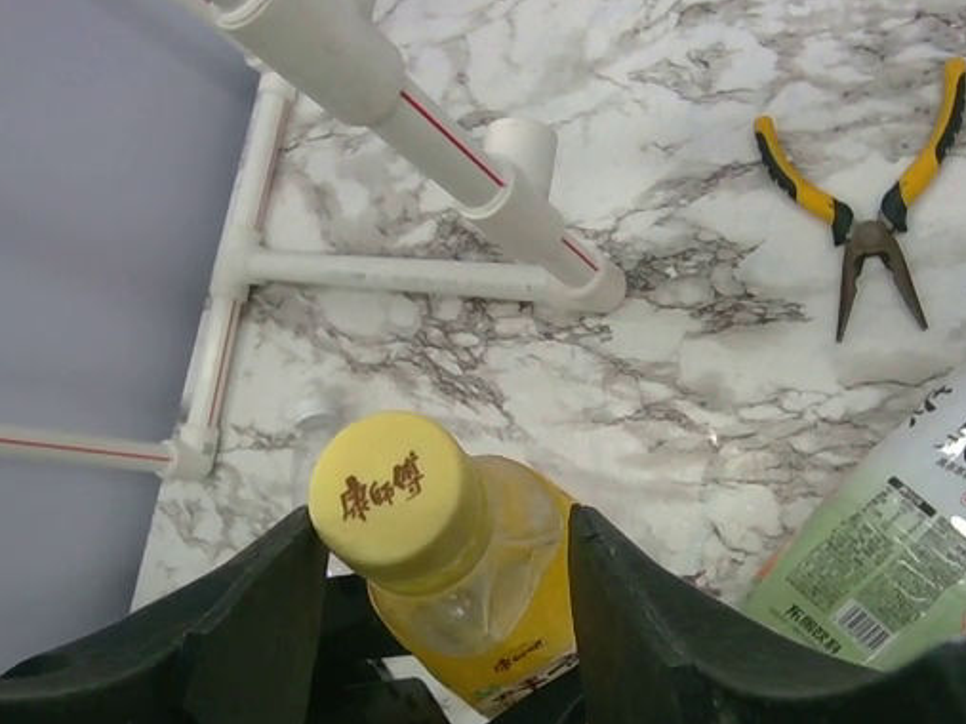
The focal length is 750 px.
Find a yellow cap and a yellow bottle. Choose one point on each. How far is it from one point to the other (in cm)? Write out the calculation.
Yellow cap: at (399, 509), depth ≈ 13.0 cm
Yellow bottle: at (454, 536), depth ≈ 13.2 cm
Difference across the image ≈ 1.1 cm
Depth difference = 13.2 - 13.0 = 0.2 cm
Distance = sqrt(difference across the image^2 + depth difference^2) = sqrt(1.1^2 + 0.2^2) = 1.1 cm
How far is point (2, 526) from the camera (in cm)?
64.7
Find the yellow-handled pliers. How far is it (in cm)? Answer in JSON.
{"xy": [867, 241], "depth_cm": 41.6}
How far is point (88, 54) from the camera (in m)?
0.643
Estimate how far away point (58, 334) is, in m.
0.660
